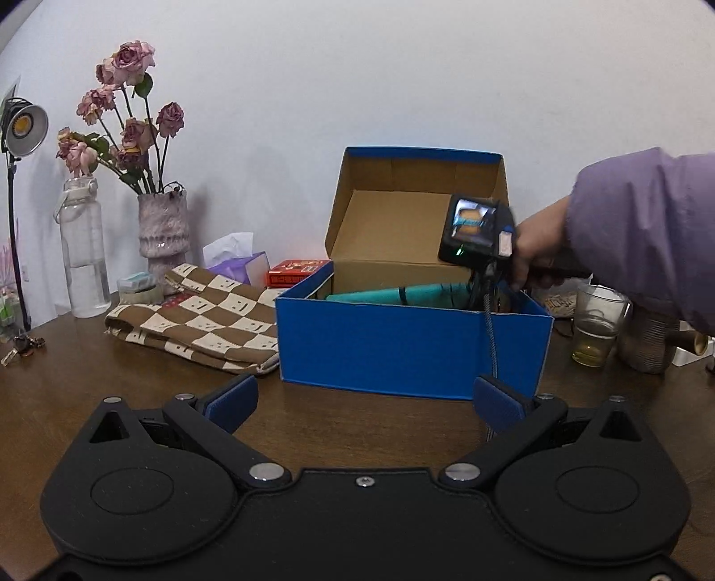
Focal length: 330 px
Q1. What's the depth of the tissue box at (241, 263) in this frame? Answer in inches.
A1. ~22.4 in

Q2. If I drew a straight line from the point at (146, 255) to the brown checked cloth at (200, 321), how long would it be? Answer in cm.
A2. ~34.4 cm

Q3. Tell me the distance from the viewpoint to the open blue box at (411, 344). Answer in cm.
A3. ~31.1 cm

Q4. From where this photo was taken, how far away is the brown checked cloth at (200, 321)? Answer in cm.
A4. ~43.3 cm

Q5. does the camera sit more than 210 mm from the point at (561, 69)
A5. Yes

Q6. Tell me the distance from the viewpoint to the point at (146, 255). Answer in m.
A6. ~0.627 m

